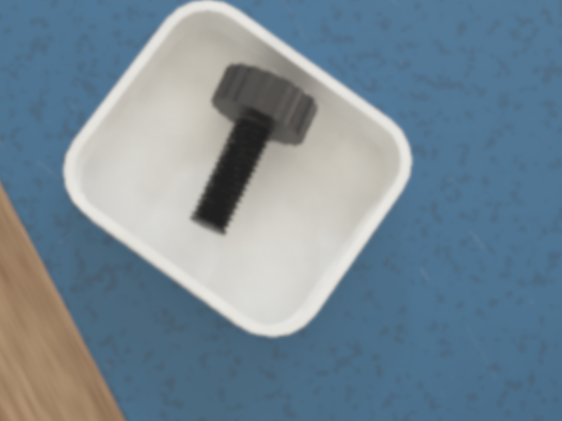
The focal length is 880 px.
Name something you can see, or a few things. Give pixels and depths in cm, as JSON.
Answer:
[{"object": "tray", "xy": [286, 198], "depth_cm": 43.8}, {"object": "bolt", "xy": [256, 121], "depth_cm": 40.7}]

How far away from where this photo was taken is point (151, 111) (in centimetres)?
43.5

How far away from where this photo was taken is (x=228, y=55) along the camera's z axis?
443mm

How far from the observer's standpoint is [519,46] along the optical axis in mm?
465

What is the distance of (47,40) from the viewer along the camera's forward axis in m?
0.437

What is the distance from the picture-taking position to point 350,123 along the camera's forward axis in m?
0.444

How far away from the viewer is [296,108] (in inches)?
15.72

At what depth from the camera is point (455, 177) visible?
1.483 feet

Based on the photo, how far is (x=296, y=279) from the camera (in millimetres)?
433
